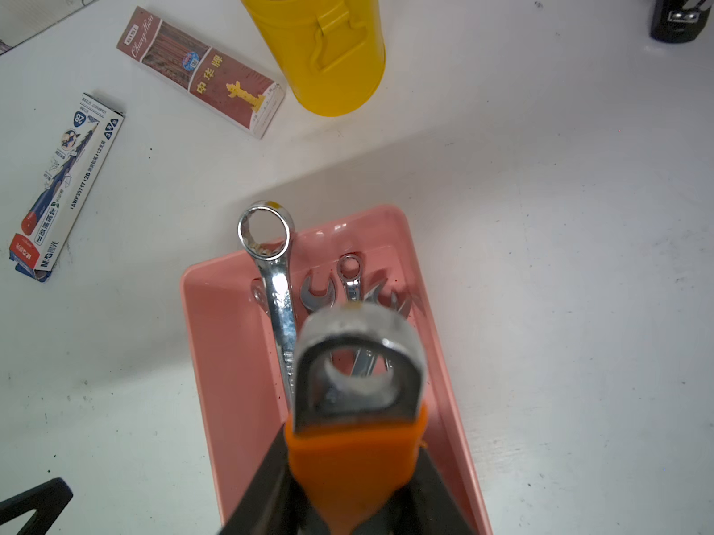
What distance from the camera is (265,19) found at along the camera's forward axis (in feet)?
0.61

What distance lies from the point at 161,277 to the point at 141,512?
0.21 m

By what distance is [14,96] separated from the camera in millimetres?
339

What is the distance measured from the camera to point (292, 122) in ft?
0.93

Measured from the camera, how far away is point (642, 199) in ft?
0.79

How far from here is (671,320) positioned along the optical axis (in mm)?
232

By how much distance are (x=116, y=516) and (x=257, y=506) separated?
35.5 centimetres

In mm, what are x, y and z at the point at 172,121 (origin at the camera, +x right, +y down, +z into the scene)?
(-194, -144, 303)

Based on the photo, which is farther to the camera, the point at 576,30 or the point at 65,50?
the point at 65,50

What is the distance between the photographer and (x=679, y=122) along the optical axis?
0.797 ft

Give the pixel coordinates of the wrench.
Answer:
(365, 362)

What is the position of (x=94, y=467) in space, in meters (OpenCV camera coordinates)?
(-0.265, 0.188, 0.285)

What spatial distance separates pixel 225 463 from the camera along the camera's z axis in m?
0.20

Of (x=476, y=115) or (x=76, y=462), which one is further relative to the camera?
(x=76, y=462)

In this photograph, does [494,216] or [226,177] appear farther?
[226,177]

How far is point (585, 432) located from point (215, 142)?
393 mm

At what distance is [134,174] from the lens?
303 mm

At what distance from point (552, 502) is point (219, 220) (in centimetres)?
35.2
